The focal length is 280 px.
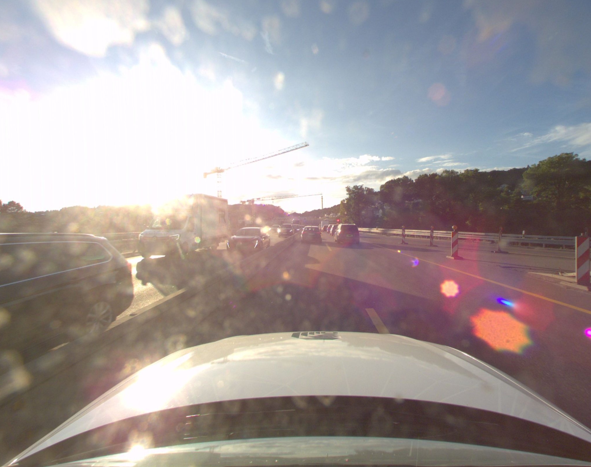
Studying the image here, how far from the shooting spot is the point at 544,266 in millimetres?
9380

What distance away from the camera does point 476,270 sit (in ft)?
28.2

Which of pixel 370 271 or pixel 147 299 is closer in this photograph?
pixel 147 299

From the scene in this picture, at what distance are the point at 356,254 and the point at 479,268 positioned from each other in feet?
19.1

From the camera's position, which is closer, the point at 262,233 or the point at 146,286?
the point at 146,286

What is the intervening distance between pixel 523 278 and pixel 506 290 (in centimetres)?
178

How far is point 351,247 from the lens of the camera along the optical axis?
18532 millimetres

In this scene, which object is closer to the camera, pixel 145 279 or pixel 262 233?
pixel 145 279

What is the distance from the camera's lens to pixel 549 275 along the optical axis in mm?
7512

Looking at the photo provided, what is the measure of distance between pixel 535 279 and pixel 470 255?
6.39 m

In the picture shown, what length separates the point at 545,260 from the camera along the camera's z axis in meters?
11.2

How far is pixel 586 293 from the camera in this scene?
5675mm

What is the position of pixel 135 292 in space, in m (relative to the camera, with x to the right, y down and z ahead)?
(-2.56, 0.93, 4.71)

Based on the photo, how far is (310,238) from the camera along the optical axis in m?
22.1

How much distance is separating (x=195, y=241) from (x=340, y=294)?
11.0 metres

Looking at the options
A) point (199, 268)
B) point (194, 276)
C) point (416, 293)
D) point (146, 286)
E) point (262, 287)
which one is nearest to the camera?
point (146, 286)

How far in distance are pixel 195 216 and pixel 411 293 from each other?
40.9 ft

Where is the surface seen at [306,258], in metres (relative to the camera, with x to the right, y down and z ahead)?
(0.50, 1.10, 12.95)

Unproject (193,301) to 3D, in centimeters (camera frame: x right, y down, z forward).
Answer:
(-157, 103, 448)

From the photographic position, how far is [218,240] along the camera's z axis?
18.4 meters

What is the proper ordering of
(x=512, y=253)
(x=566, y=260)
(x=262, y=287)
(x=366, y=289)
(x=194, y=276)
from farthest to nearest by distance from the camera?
(x=512, y=253)
(x=566, y=260)
(x=194, y=276)
(x=262, y=287)
(x=366, y=289)

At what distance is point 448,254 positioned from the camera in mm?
13878

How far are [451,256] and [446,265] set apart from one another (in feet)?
9.58
